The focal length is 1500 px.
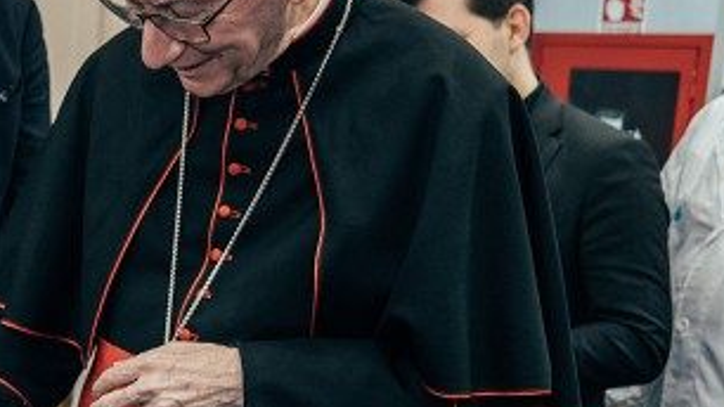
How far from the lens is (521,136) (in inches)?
66.4

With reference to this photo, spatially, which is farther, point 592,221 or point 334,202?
point 592,221

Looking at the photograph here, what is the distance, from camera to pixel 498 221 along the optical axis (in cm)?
162

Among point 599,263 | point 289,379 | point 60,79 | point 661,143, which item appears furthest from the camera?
point 661,143

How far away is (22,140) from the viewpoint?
2.37m

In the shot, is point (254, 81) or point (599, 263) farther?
point (599, 263)

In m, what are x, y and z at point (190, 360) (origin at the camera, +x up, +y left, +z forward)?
(-0.15, 0.17, 1.45)

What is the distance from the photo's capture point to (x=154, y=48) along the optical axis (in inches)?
58.4

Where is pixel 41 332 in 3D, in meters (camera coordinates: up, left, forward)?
(-0.15, 0.37, 1.69)

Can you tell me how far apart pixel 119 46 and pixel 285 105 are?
0.77 feet

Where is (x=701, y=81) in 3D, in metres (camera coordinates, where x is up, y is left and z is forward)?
(0.35, -0.98, 4.58)

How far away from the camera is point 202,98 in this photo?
1635 mm

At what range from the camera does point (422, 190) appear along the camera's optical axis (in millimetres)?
1586

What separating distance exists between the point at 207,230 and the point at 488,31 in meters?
1.00

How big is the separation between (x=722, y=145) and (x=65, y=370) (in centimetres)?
152

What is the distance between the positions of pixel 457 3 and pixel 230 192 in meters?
0.99

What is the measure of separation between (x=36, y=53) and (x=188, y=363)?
3.57 ft

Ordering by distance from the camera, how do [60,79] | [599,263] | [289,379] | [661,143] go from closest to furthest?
[289,379] → [599,263] → [60,79] → [661,143]

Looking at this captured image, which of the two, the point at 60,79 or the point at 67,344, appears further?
the point at 60,79

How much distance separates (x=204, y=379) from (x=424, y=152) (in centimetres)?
34

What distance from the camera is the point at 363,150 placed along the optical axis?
1588mm

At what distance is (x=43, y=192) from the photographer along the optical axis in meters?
1.70

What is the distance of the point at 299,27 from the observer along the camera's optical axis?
160cm
